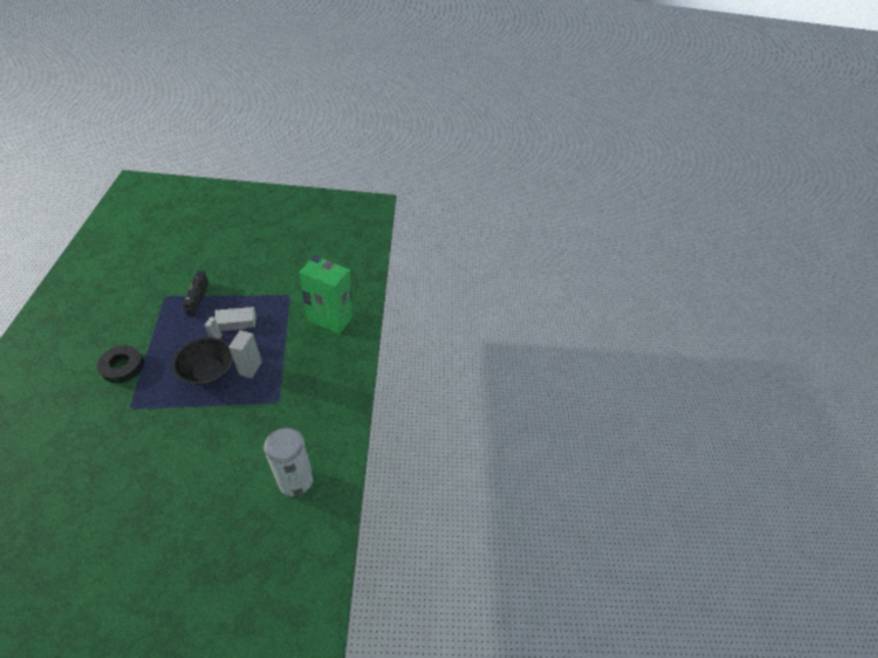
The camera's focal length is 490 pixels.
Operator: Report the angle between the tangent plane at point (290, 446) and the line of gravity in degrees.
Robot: 89
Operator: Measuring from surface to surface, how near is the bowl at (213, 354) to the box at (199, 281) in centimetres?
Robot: 8.5
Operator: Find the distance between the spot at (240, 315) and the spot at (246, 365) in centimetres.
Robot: 13.3
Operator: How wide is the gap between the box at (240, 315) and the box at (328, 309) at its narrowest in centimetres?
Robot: 9.9
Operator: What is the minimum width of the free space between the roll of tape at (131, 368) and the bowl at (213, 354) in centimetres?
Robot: 6.4
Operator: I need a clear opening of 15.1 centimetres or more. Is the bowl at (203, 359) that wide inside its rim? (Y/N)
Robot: N
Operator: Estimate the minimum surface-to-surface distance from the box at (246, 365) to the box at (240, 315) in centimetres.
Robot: 7.3
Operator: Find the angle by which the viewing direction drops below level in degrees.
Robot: 51
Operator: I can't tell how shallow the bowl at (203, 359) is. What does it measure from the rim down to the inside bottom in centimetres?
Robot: 3.0
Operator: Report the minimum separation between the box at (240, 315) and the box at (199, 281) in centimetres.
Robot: 4.3
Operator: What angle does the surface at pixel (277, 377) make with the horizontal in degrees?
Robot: 1
